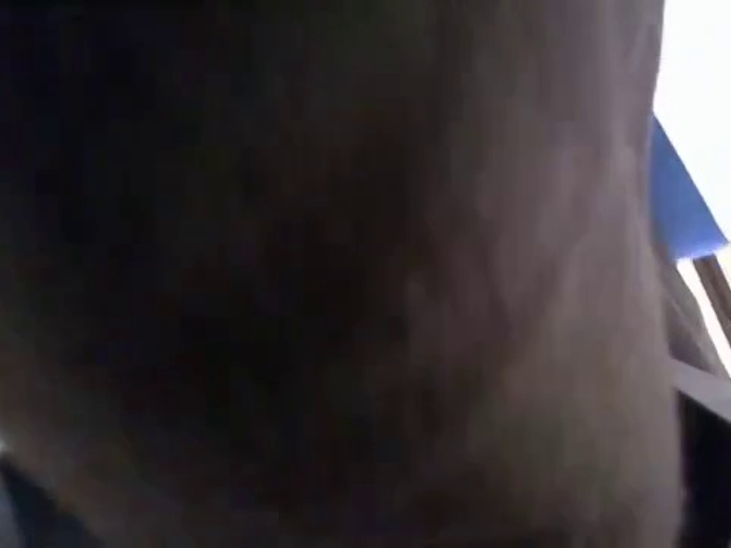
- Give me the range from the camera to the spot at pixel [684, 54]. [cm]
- Looks like 17.9 centimeters.
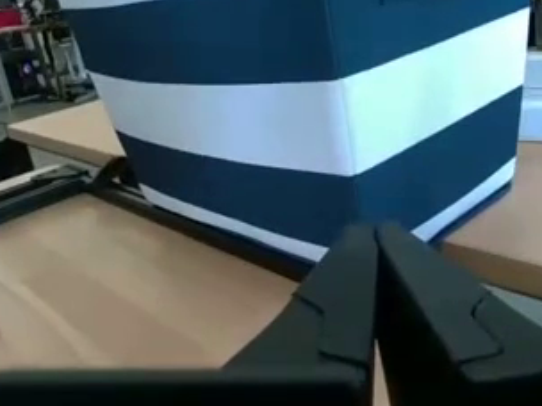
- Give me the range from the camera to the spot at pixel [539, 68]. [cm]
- Looks like 73.5 centimeters.
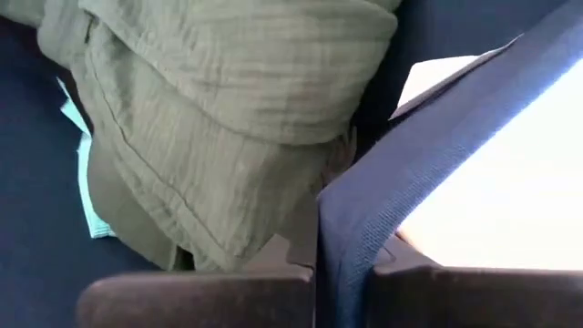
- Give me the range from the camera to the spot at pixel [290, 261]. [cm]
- Looks like 6.1 centimeters.
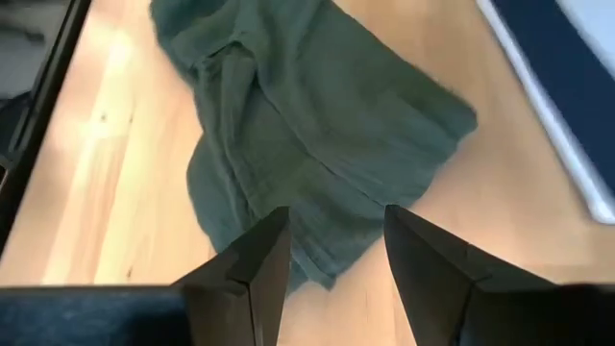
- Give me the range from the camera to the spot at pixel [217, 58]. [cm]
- Looks like 30.0 centimeters.
